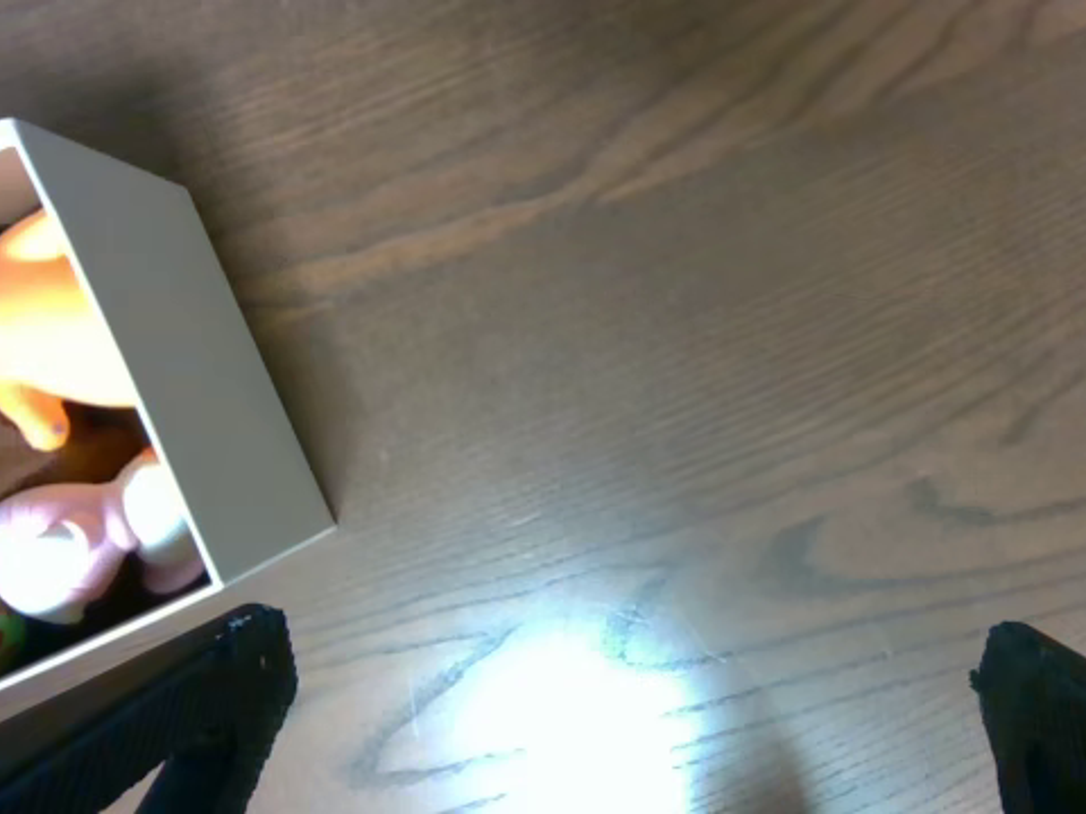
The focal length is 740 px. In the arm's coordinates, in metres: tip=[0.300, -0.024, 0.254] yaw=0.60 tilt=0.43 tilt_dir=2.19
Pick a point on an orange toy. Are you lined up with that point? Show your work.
Orange toy: pixel (10, 331)
Where the gripper would land: (637, 476)
Offset right in the image ≈ -0.253 m
Offset up in the image ≈ 0.063 m
Image right, in the arm's axes = (cos(yaw), sin(yaw)) = (cos(0.60), sin(0.60)) = (0.825, 0.565)
Image up, in the arm's axes = (-sin(yaw), cos(yaw)) = (-0.565, 0.825)
Move = offset right × image right + offset up × image up = -0.253 × (0.825, 0.565) + 0.063 × (-0.565, 0.825) = (-0.244, -0.091) m
Goal = tip + move = (0.300, -0.024) + (-0.244, -0.091) = (0.056, -0.115) m
Distance to move = √((-0.244)² + (-0.091)²) = 0.260 m
Lined up (within 0.02 m)? 0.260 ≥ 0.02, so no
